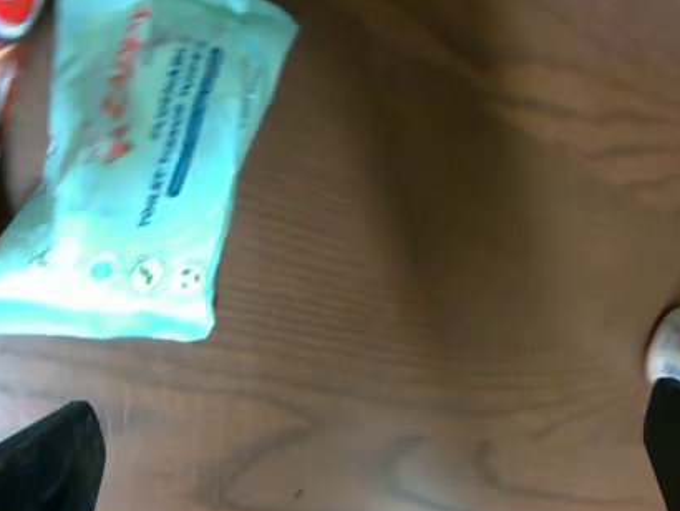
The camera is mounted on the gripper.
Q: quick check: the packet at 97,271 left or right of the tool tip
A: Left.
Q: Give the along-axis distance from the fingertip plane to the packet at 97,271. Round it. Spell it out.
A: Seven centimetres.
